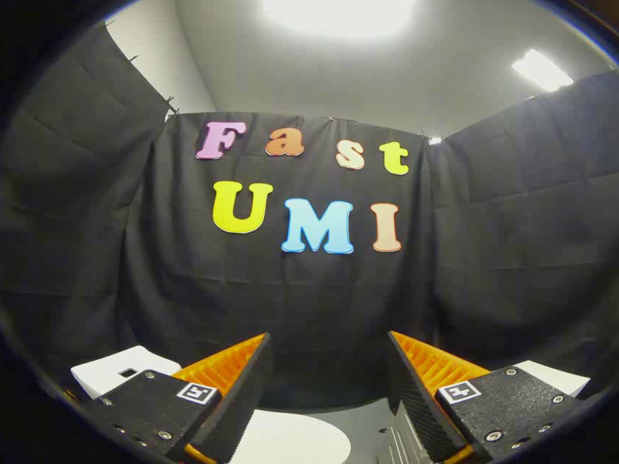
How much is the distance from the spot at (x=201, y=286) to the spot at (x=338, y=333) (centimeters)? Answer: Just about 73.9 centimeters.
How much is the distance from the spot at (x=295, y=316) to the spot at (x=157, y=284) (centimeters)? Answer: Just about 75.7 centimeters.
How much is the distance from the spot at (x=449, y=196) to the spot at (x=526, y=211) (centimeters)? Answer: Just about 51.1 centimeters.
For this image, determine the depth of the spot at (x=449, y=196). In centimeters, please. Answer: It's roughly 117.1 centimeters from the lens.
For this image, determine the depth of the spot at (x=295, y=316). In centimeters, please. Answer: Estimated at 109.2 centimeters.
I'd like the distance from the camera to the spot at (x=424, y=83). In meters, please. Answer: Estimated at 1.866 meters.
